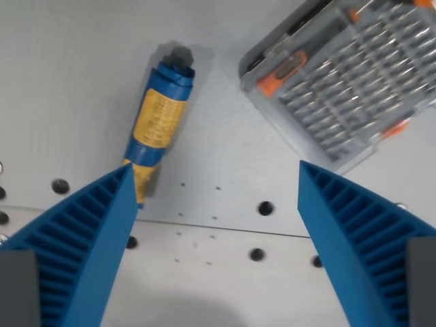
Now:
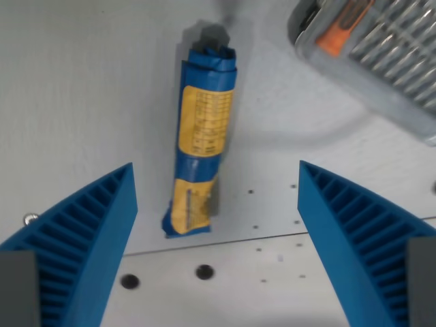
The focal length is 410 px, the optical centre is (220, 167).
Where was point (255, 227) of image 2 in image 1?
[180, 214]
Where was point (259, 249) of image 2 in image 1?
[179, 233]
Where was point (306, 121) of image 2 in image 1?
[239, 139]
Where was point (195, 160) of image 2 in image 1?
[144, 147]
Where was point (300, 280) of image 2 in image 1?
[207, 266]
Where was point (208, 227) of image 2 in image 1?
[142, 204]
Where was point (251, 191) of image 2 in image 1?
[183, 184]
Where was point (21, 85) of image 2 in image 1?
[14, 51]
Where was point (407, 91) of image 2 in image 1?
[316, 136]
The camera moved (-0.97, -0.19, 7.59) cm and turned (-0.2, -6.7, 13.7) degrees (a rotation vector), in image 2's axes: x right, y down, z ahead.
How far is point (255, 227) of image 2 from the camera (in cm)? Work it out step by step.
Same point in image 1: (180, 214)
Lens distortion: small
Corrected for the turn = (180, 214) rotated by (0.2, 6.7, -13.7) degrees = (240, 215)
Shift in x = 240 - 255 = -15 px
Pixels from centre = 240 - 220 = 20 px
Depth = (focal length · move right - pixels from centre · move ahead) / shift = (410 · (-0.97) - 20 · 7.59) / (-15) = (-397.7 - 151.8) / (-15) = -549.5 / (-15) = 36.6 cm
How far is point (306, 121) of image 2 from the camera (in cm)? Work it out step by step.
Same point in image 1: (239, 139)
Lens distortion: small
Corrected for the turn = (239, 139) rotated by (0.2, 6.7, -13.7) degrees = (280, 128)
Shift in x = 280 - 306 = -26 px
Pixels from centre = 280 - 220 = 60 px
Depth = (focal length · move right - pixels from centre · move ahead) / shift = (410 · (-0.97) - 60 · 7.59) / (-26) = (-397.7 - 455.4) / (-26) = -853.1 / (-26) = 32.8 cm
